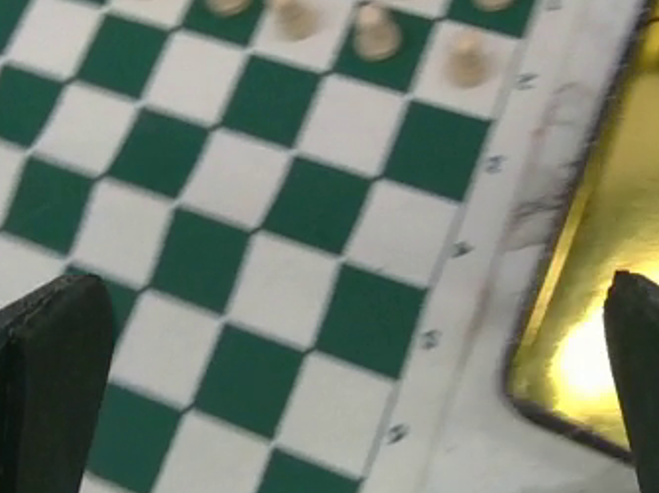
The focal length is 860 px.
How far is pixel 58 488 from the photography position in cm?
13.1

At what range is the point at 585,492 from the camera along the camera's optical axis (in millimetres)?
302

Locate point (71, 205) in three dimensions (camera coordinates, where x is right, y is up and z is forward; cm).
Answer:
(-10.9, 1.8, 36.9)

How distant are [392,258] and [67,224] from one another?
5.48 inches

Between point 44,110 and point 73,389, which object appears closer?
point 73,389

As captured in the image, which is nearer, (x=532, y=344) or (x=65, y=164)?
(x=532, y=344)

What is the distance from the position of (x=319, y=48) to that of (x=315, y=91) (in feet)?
0.066

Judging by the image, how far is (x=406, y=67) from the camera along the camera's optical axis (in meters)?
0.351

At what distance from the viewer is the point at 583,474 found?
0.304 m

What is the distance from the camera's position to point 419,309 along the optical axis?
0.327 m

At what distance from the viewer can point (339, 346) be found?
0.331m

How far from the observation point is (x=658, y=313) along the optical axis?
0.394 feet

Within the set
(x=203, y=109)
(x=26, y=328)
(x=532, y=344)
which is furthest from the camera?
(x=203, y=109)

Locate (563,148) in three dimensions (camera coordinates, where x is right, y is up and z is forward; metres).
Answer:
(0.093, 0.039, 0.330)

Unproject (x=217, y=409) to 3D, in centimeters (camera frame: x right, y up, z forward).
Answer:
(-4.2, -6.2, 33.6)

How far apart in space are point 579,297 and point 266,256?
0.402 ft

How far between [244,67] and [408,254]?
0.360 ft

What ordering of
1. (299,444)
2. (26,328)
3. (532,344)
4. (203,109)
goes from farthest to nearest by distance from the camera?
(203,109) → (299,444) → (532,344) → (26,328)

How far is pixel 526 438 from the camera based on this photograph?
31.1 cm

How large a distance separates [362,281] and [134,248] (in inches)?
3.81

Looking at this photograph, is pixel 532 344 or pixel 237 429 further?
pixel 237 429

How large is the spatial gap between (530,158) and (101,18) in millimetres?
203

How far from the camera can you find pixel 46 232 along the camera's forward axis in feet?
1.210
